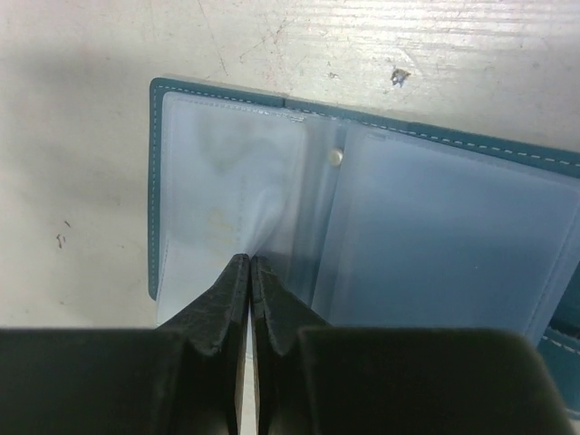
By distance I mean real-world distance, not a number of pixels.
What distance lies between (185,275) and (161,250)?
0.018 metres

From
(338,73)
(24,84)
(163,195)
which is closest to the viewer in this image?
(338,73)

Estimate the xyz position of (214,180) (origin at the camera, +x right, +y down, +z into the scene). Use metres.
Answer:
(-0.029, -0.014, 0.148)

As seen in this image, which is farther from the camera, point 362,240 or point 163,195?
point 163,195

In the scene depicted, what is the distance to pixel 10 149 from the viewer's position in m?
0.214

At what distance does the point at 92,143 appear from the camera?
18.2 cm

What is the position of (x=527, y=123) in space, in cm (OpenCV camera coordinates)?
(6.2, -2.5, 10.8)

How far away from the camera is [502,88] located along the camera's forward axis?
0.108 meters

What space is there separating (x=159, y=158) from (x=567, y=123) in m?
0.138

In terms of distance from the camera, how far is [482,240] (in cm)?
11.3

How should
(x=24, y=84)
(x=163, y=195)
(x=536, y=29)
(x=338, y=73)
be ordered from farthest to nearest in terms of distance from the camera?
1. (x=24, y=84)
2. (x=163, y=195)
3. (x=338, y=73)
4. (x=536, y=29)

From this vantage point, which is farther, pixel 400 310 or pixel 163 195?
pixel 163 195

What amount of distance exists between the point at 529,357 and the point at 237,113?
0.395 feet

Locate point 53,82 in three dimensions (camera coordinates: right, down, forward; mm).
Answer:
(-117, -66, 183)

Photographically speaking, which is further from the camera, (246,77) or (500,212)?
(246,77)

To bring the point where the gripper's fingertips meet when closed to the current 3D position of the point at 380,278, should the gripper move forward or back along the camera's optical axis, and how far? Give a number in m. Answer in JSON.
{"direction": "back", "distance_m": 0.021}

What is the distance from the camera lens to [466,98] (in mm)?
112

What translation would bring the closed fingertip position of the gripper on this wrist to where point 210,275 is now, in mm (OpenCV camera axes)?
(-17, 6, 13)

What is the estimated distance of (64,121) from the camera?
187 mm

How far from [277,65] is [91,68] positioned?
94mm

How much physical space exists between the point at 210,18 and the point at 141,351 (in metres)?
0.135

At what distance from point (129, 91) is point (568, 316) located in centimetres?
17.3

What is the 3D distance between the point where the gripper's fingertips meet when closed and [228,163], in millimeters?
39

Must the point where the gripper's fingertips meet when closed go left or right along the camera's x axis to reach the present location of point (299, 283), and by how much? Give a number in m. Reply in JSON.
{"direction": "right", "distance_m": 0.019}

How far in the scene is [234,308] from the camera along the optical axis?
0.301 feet

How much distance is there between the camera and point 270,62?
5.25 inches

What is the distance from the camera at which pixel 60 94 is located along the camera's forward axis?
18.3 cm
